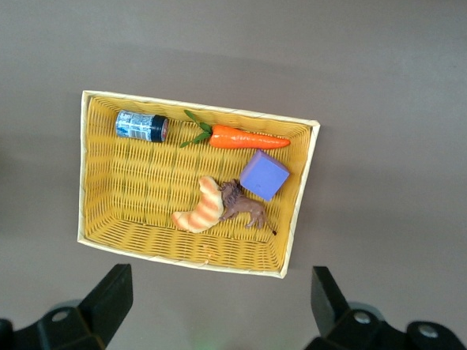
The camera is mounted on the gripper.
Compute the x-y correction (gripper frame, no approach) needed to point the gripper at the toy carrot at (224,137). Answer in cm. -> 2 cm left / 6 cm up
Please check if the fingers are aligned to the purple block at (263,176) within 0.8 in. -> no
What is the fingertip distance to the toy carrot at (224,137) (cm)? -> 39 cm
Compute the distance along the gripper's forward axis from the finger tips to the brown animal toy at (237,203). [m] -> 0.40 m
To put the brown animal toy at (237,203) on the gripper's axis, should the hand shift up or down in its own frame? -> down
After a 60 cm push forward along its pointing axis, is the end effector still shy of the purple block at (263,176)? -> no
